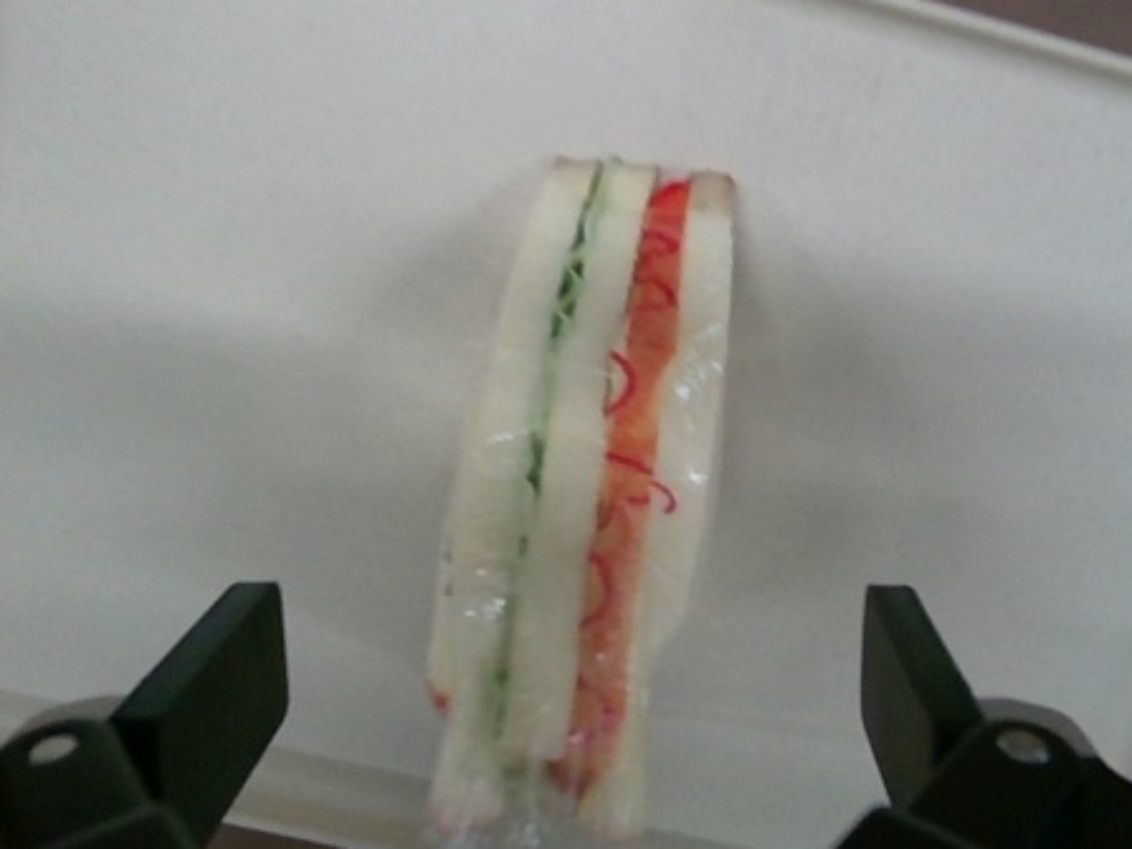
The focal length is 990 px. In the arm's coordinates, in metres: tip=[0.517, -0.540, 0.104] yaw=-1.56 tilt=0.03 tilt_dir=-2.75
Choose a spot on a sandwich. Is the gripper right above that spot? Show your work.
Sandwich: pixel (586, 472)
Going straight down, the gripper lands at: (592, 509)
Error right in the picture ~ -0.001 m
Error up in the picture ~ 0.007 m
Picture right, in the arm's axes = (cos(yaw), sin(yaw)) = (cos(-1.56), sin(-1.56)) = (0.011, -1.000)
Picture up, in the arm's axes = (-sin(yaw), cos(yaw)) = (1.000, 0.011)
Move = error right * picture right + error up * picture up = -0.001 * (0.011, -1.000) + 0.007 * (1.000, 0.011) = (0.007, 0.001) m
Goal = tip + move = (0.517, -0.540) + (0.007, 0.001) = (0.524, -0.539) m
Length of the move = sqrt(0.007**2 + 0.001**2) = 0.007 m
Lined up (within 0.02 m)? 0.007 < 0.02, so yes
